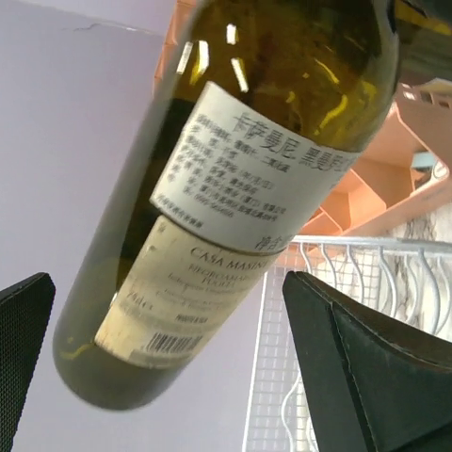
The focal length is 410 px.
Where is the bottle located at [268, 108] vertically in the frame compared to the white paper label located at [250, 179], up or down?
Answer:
up
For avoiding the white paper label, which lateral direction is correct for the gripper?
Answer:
left
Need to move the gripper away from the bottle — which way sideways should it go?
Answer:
left
